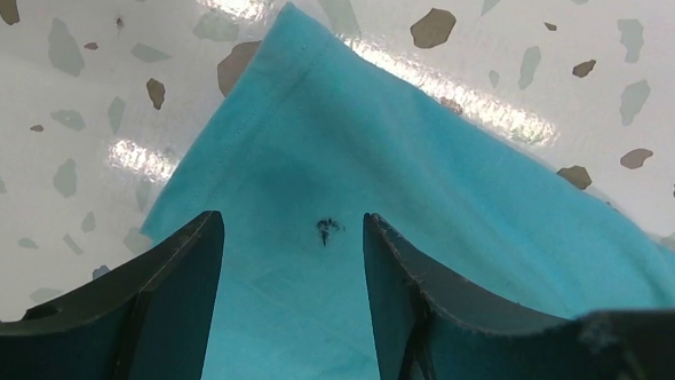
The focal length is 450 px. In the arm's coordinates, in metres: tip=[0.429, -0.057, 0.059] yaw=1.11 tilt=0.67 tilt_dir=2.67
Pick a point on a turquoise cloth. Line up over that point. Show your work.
Turquoise cloth: at (320, 137)
Spot straight below the gripper: (294, 188)
Offset right in the picture ≈ 0.011 m
Offset up in the picture ≈ 0.021 m
Picture right, in the arm's axes = (cos(yaw), sin(yaw)) = (cos(1.11), sin(1.11)) = (0.445, 0.896)
Picture up, in the arm's axes = (-sin(yaw), cos(yaw)) = (-0.896, 0.445)
Move = offset right * picture right + offset up * picture up = 0.011 * (0.445, 0.896) + 0.021 * (-0.896, 0.445) = (-0.014, 0.019) m
Target = tip + move = (0.429, -0.057) + (-0.014, 0.019) = (0.415, -0.038) m
Distance to move = sqrt((-0.014)^2 + 0.019^2) = 0.024 m
Lined up before the move (within 0.02 m)? 0.024 >= 0.02, so no
